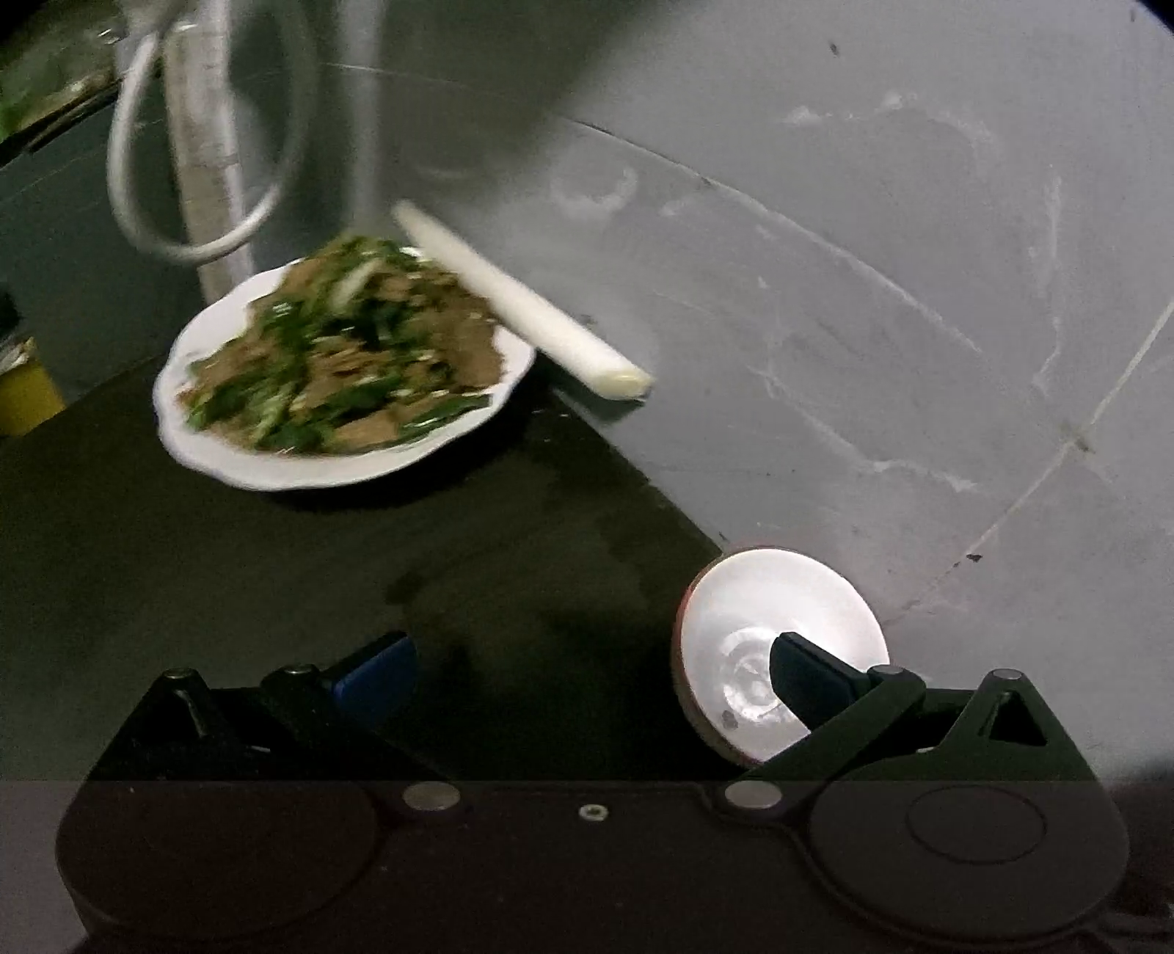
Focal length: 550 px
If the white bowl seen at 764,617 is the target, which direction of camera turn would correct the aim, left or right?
right
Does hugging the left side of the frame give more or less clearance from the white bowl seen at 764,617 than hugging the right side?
more
